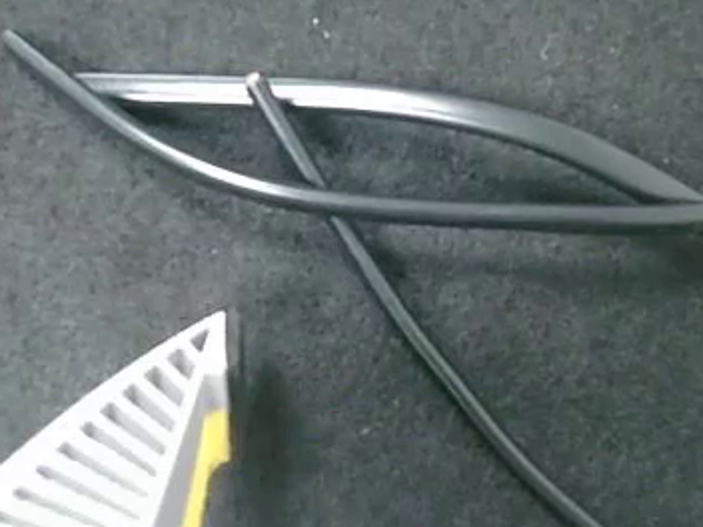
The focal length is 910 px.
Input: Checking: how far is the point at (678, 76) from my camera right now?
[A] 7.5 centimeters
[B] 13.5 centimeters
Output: B
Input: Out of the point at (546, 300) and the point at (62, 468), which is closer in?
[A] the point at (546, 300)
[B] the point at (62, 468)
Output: B
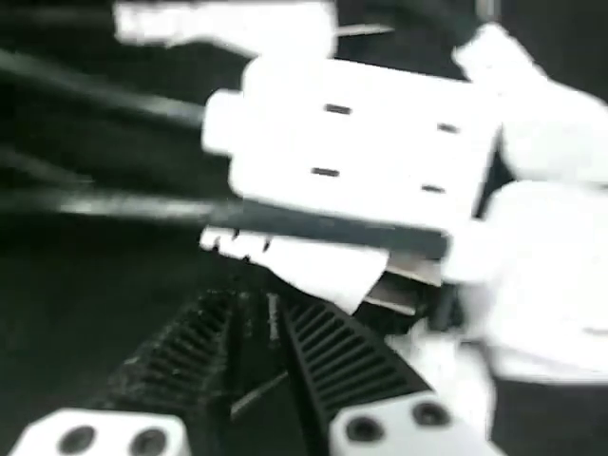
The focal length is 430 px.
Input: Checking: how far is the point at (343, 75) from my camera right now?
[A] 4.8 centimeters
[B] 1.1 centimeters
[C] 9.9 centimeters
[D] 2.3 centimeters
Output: C
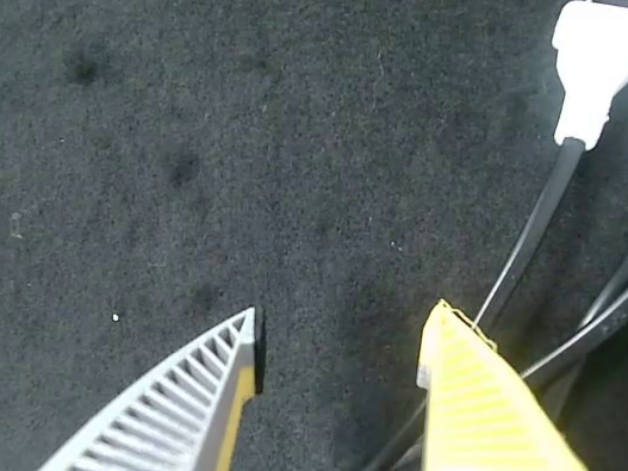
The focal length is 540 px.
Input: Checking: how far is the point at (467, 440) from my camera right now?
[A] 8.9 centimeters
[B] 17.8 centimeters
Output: A
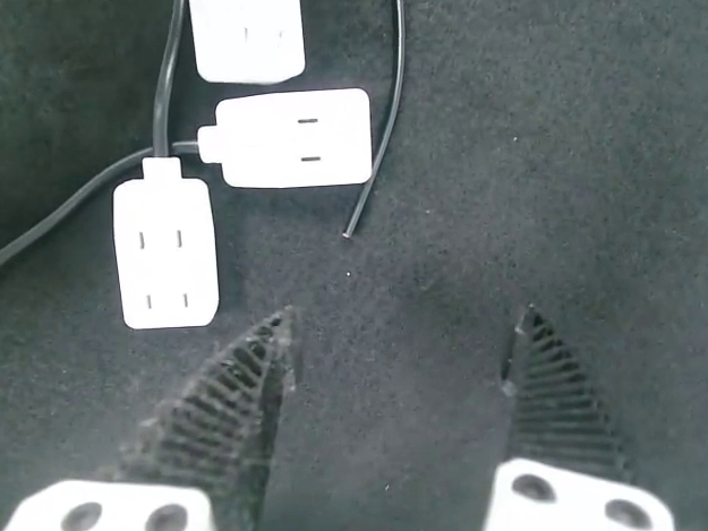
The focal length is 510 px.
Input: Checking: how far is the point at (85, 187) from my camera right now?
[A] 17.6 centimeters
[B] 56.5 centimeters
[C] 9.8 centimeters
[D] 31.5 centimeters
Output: A
